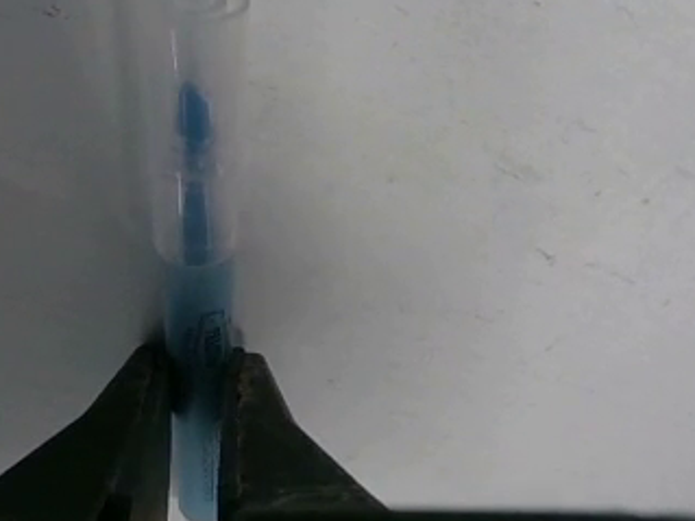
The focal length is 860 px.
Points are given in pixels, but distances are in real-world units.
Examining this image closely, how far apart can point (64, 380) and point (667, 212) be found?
0.11 m

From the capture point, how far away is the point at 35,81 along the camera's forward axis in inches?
4.00

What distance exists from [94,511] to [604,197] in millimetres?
108

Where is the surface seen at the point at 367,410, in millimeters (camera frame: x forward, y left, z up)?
(179, -4, -31)

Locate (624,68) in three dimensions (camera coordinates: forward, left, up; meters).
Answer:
(0.133, -0.040, 0.028)

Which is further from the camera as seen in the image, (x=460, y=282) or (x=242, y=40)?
(x=460, y=282)

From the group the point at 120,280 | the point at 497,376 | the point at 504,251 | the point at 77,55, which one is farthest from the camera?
the point at 497,376

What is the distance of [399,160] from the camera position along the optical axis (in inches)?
5.17

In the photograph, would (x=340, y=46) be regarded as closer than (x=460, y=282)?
Yes

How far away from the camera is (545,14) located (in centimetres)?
12.1

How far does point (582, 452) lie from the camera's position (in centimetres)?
22.3

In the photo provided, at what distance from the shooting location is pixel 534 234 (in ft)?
0.51

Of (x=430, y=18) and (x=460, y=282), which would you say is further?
(x=460, y=282)

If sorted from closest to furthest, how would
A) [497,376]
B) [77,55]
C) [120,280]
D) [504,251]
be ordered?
[77,55], [120,280], [504,251], [497,376]

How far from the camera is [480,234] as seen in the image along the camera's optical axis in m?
0.15

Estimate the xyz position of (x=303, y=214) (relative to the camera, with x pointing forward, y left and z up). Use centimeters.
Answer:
(13.3, 0.7, 0.7)

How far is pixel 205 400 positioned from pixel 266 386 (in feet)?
0.10

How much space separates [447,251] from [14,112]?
77 millimetres

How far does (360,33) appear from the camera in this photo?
11.3 centimetres

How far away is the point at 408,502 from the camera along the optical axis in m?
0.21

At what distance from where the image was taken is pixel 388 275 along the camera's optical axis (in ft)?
0.49

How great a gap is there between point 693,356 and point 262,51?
0.454 ft
